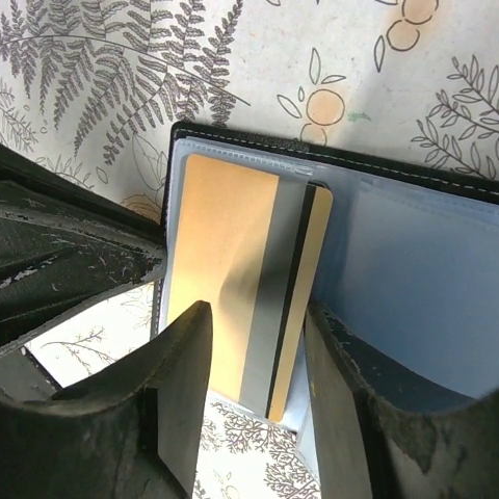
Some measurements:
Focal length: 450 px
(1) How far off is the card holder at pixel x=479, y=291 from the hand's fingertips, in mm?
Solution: 67 mm
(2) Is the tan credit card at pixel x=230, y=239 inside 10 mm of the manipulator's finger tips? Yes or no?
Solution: no
